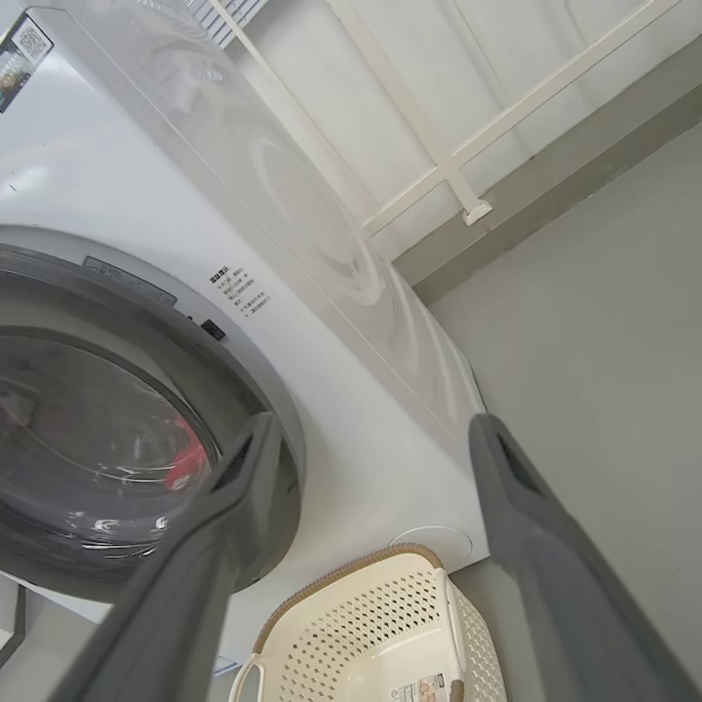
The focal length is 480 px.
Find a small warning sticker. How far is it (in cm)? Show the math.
Position in the image: (231, 279)
Edges: (221, 269), (258, 310)
Size in pixels = sqrt((258 - 221)**2 + (310 - 269)**2) = 55 px
Real size ~ 4.5 cm
Depth = focal length * real size / size in pixels = 480 * 4.5 / 55 = 39.3 cm
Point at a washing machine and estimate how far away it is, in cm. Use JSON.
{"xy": [62, 276], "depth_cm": 34.1}
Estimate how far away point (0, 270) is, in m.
0.34
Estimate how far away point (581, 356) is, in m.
0.73
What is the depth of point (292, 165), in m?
0.61
